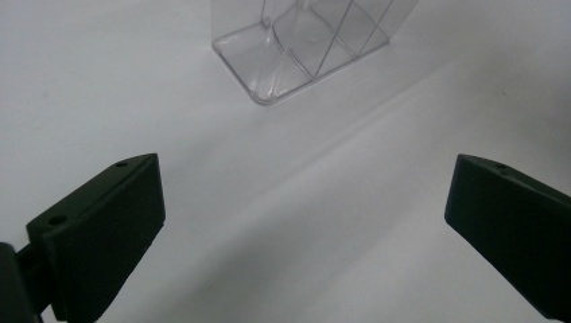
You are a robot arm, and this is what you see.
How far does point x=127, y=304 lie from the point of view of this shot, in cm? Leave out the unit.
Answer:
12.1
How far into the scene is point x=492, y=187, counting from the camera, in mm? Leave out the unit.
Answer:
76
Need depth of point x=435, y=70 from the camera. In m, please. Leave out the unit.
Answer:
0.229
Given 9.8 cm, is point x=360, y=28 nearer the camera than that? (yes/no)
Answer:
No.
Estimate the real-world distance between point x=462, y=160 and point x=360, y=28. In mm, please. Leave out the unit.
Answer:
150
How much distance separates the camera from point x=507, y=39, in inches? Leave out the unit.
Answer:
10.7
